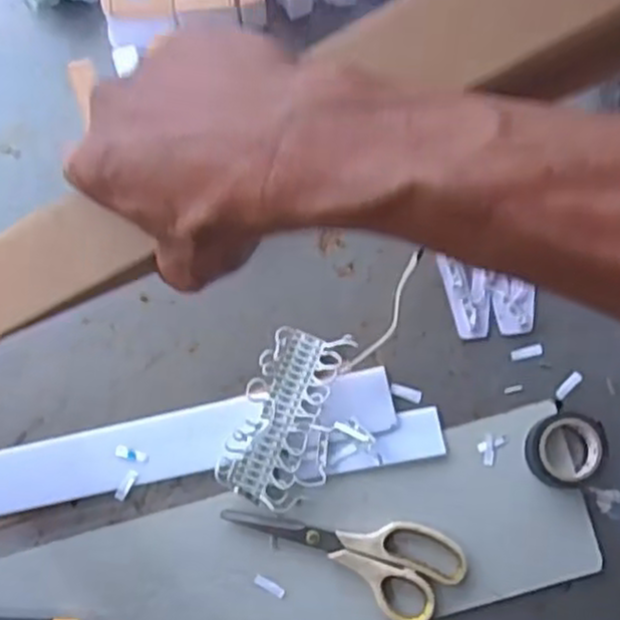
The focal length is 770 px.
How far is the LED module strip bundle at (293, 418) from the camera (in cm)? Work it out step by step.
Endpoints: (302, 330), (264, 509)
Actual size: about 14.2 cm
Size in the image = sqrt((302 - 264)^2 + (509 - 330)^2) = 183 px
Distance = focal length * actual size / size in the image = 770 * 14.2 / 183 = 59.7 cm
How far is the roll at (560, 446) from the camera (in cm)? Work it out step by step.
Endpoints: (523, 451), (607, 451)
Actual size: about 6.6 cm
Size in the image = 607 - 523 = 84 px
Distance = focal length * actual size / size in the image = 770 * 6.6 / 84 = 60.5 cm
